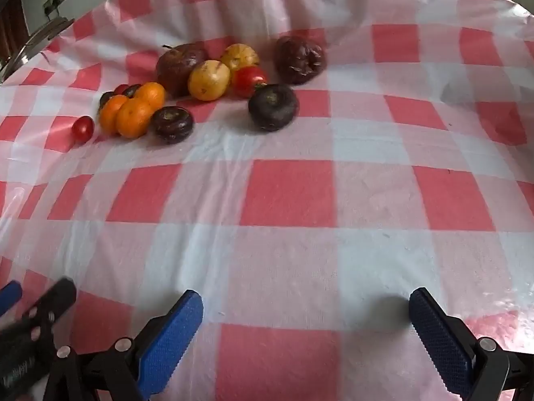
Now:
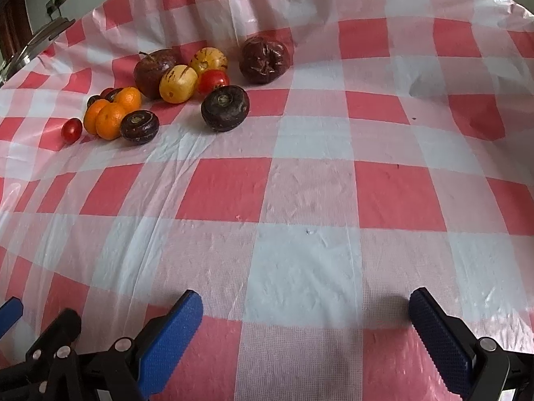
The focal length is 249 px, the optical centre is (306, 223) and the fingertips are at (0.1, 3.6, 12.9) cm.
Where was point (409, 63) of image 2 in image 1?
[439, 70]
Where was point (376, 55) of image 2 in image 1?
[407, 60]
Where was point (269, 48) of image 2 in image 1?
[308, 48]
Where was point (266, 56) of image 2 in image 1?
[306, 56]
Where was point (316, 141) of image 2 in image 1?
[373, 145]
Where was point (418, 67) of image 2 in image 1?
[447, 73]
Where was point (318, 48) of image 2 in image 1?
[348, 50]
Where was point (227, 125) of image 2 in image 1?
[279, 125]
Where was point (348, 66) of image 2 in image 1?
[382, 70]
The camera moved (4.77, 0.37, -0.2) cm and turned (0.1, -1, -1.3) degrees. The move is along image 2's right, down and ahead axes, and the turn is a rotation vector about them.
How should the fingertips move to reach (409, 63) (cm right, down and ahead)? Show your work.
Match in image 1: (439, 70)
Lens distortion: too large to triangulate
Depth ≈ 21.9 cm
Right of the camera ≈ 11.5 cm
Down from the camera ≈ -17.7 cm
From the fingertips = (right, down, depth) − fingertips = (11.5, -17.7, 21.9) − (0.1, 3.6, 12.9) = (11.4, -21.3, 9.0) cm
Would the fingertips close on that exact spot? no
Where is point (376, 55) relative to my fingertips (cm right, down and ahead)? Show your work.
Match in image 1: (407, 60)
Lens distortion: too large to triangulate
Depth ≈ 22.8 cm
Right of the camera ≈ 7.9 cm
Down from the camera ≈ -19.1 cm
From the fingertips = (right, down, depth) − fingertips = (7.9, -19.1, 22.8) − (0.1, 3.6, 12.9) = (7.8, -22.7, 9.9) cm
Would the fingertips close on that exact spot? no
